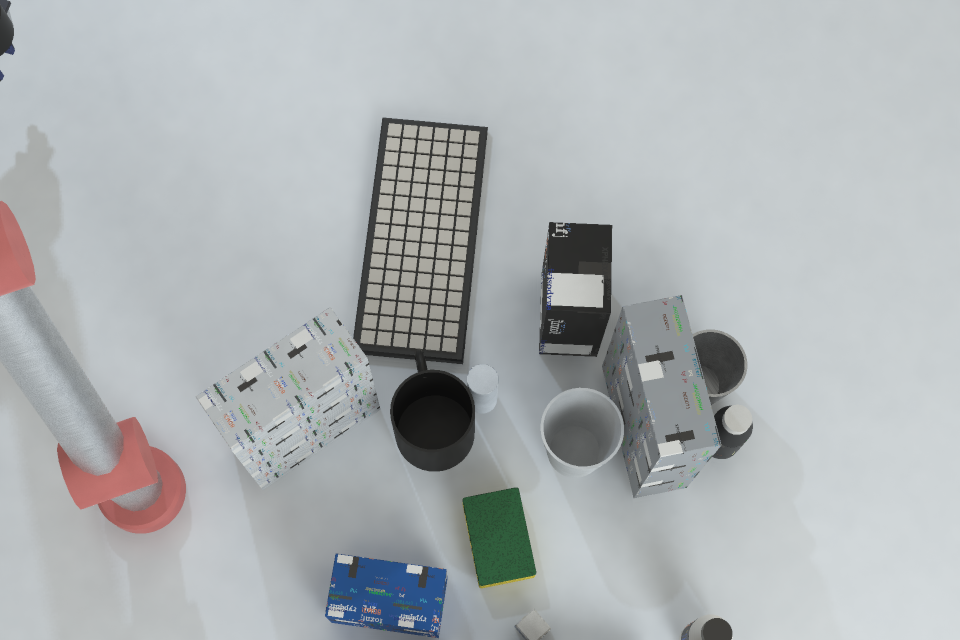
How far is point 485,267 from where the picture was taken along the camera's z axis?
1.597m

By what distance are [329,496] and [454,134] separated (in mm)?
463

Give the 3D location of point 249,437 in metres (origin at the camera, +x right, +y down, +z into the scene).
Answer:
(-0.226, 0.115, 1.314)

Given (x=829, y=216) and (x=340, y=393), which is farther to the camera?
(x=829, y=216)

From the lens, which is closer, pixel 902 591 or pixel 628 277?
pixel 902 591

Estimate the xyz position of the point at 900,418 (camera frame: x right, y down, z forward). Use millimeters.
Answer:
(485, 114, 1543)

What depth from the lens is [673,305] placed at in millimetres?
1349

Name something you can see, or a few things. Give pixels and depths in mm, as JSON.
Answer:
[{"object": "bottle", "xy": [732, 429], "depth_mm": 1430}, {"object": "box", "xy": [293, 398], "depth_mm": 1326}]

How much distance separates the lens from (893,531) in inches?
59.18

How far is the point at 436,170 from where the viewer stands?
162.0 cm

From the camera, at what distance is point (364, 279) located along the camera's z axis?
157.6cm

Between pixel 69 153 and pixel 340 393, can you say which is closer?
pixel 340 393

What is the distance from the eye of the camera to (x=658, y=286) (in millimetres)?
1591

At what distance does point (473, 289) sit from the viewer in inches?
62.52

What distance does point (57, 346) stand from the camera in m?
1.179

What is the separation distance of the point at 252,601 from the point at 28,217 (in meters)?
0.541

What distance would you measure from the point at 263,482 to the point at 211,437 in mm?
93

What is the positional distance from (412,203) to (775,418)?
495 millimetres
